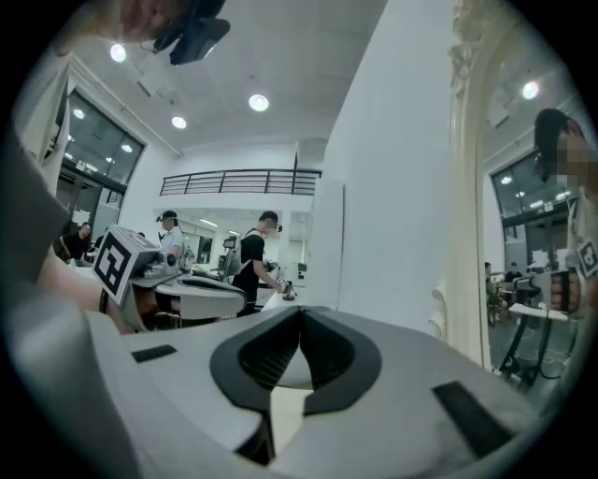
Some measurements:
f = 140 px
### So how far away from us is the surface at (289, 166) in this picture?
3.97 meters

### Where along the depth axis is the surface at (366, 157), counting from the camera?
0.69 meters

### The surface at (199, 207) or the surface at (334, 160), farther from camera?
the surface at (199, 207)

### depth from camera for the surface at (283, 208)
3.58 meters

